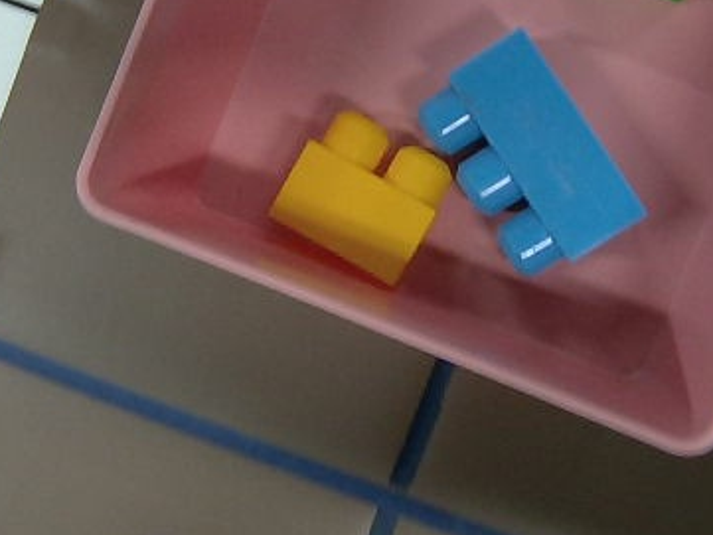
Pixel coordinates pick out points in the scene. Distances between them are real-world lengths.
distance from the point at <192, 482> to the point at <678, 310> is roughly 234 mm
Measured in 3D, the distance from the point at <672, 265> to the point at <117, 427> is 266 mm.
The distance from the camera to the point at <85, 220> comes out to 438 mm.
